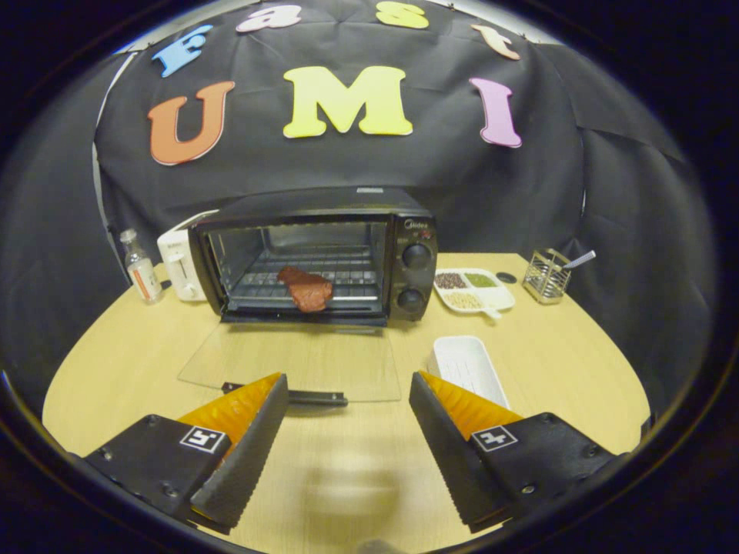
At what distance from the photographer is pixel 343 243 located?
0.56 meters

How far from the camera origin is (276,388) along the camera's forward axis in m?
0.12

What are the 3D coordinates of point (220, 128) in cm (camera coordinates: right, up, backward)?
(-41.0, 49.1, -47.8)

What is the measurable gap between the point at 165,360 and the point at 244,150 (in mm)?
617

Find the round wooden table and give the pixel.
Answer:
(114, 369)

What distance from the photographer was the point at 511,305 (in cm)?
43.0

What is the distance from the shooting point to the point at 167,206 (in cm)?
53.3

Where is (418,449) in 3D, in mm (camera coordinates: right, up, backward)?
(55, -201, -188)

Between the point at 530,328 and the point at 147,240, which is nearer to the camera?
the point at 530,328

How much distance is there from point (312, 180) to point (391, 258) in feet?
1.41

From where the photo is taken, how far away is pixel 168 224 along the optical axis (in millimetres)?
557

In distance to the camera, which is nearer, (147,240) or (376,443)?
(376,443)

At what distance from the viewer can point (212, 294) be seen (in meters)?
0.33

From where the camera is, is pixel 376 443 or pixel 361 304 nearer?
pixel 376 443

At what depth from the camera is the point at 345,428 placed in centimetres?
21.6

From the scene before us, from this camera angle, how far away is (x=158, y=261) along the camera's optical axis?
59.9 cm

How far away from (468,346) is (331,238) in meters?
0.39

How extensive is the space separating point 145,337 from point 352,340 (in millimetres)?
400
